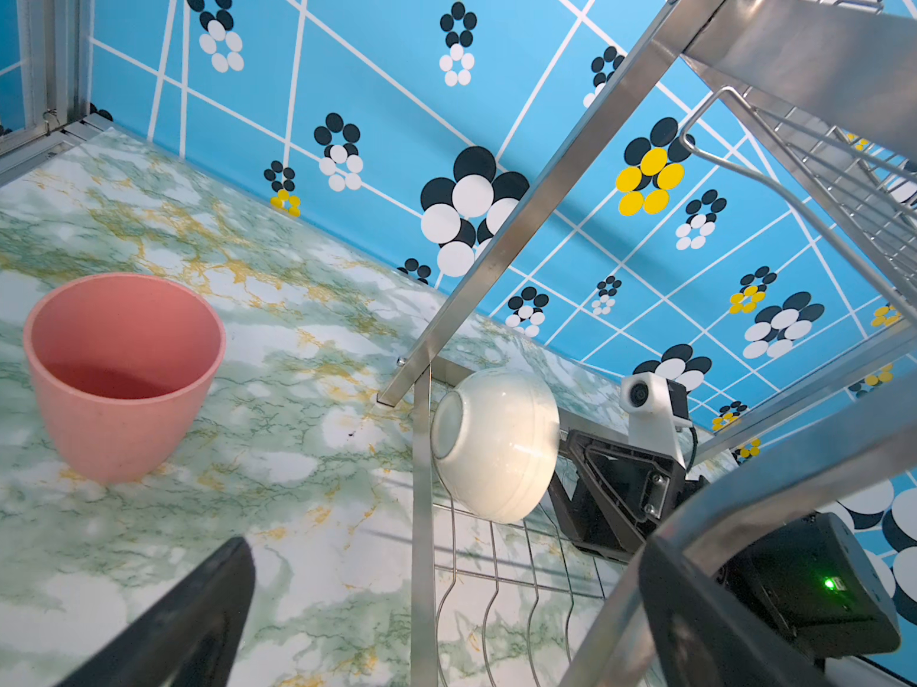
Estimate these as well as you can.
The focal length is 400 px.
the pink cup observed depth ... 24 cm
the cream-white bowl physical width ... 10 cm
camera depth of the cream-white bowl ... 30 cm
